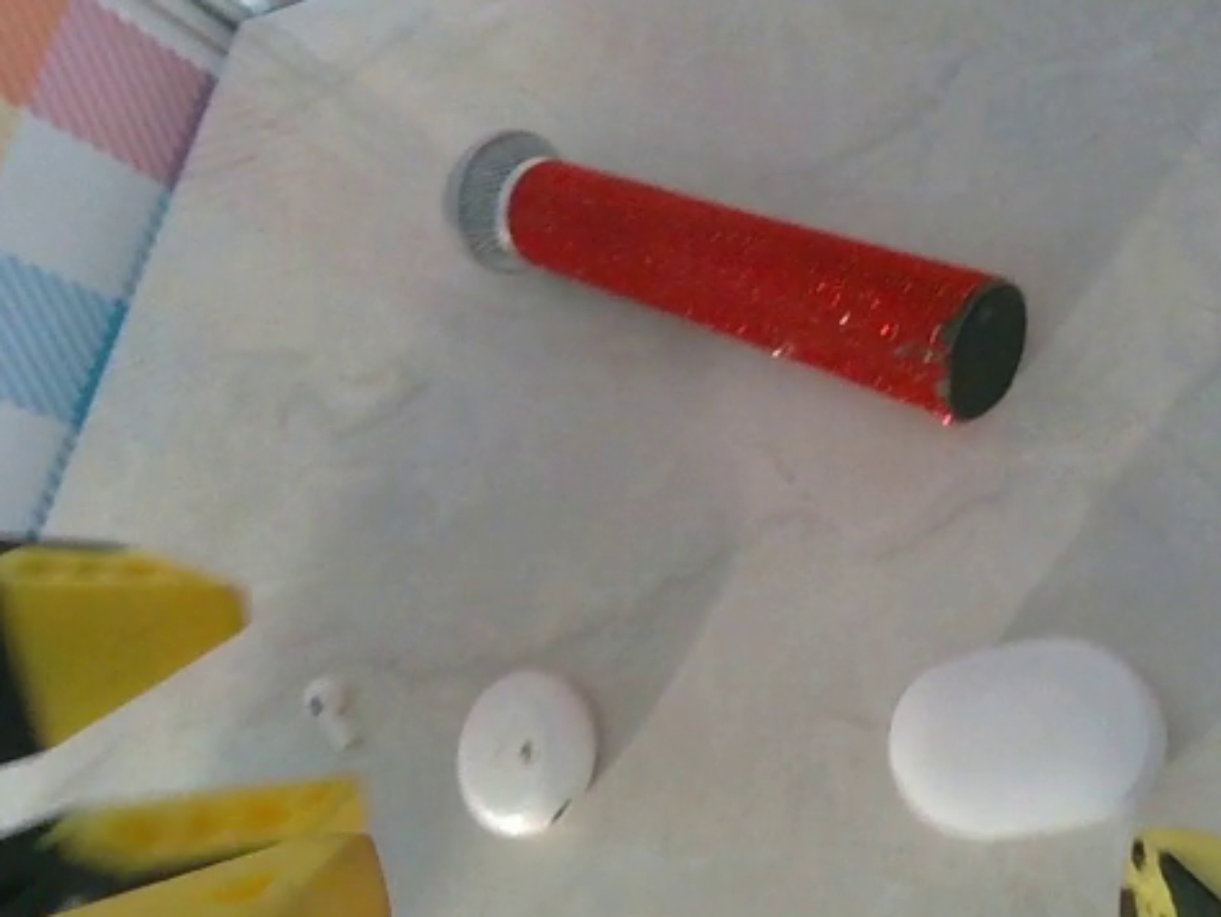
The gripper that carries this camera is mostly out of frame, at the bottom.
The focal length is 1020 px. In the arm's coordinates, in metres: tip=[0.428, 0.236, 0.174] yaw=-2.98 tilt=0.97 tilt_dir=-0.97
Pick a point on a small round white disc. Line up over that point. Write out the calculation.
Small round white disc: at (526, 750)
Going straight down, the gripper lands at: (1142, 897)
Offset right in the picture ≈ -0.168 m
Offset up in the picture ≈ 0.044 m
Picture right, in the arm's axes = (cos(yaw), sin(yaw)) = (cos(-2.98), sin(-2.98)) = (-0.987, -0.161)
Picture up, in the arm's axes = (-sin(yaw), cos(yaw)) = (0.161, -0.987)
Move = offset right × picture right + offset up × picture up = -0.168 × (-0.987, -0.161) + 0.044 × (0.161, -0.987) = (0.173, -0.016) m
Goal = tip + move = (0.428, 0.236) + (0.173, -0.016) = (0.601, 0.220) m
Distance to move = √(0.173² + (-0.016)²) = 0.174 m
Lined up before moving (within 0.02 m)? 0.174 ≥ 0.02, so no
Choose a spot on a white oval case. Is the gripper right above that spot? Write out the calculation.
White oval case: at (1029, 737)
Going straight down, the gripper lands at: (1142, 897)
Offset right in the picture ≈ -0.013 m
Offset up in the picture ≈ 0.033 m
Picture right, in the arm's axes = (cos(yaw), sin(yaw)) = (cos(-2.98), sin(-2.98)) = (-0.987, -0.161)
Picture up, in the arm's axes = (-sin(yaw), cos(yaw)) = (0.161, -0.987)
Move = offset right × picture right + offset up × picture up = -0.013 × (-0.987, -0.161) + 0.033 × (0.161, -0.987) = (0.018, -0.030) m
Goal = tip + move = (0.428, 0.236) + (0.018, -0.030) = (0.446, 0.206) m
Distance to move = √(0.018² + (-0.030)²) = 0.035 m
Lined up (within 0.02 m)? 0.035 ≥ 0.02, so no
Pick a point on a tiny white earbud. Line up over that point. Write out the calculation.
Tiny white earbud: at (328, 707)
Going straight down, the gripper lands at: (1142, 897)
Offset right in the picture ≈ -0.284 m
Offset up in the picture ≈ 0.072 m
Picture right, in the arm's axes = (cos(yaw), sin(yaw)) = (cos(-2.98), sin(-2.98)) = (-0.987, -0.161)
Picture up, in the arm's axes = (-sin(yaw), cos(yaw)) = (0.161, -0.987)
Move = offset right × picture right + offset up × picture up = -0.284 × (-0.987, -0.161) + 0.072 × (0.161, -0.987) = (0.292, -0.025) m
Goal = tip + move = (0.428, 0.236) + (0.292, -0.025) = (0.720, 0.211) m
Distance to move = √(0.292² + (-0.025)²) = 0.293 m
Lined up before moving (within 0.02 m)? 0.293 ≥ 0.02, so no
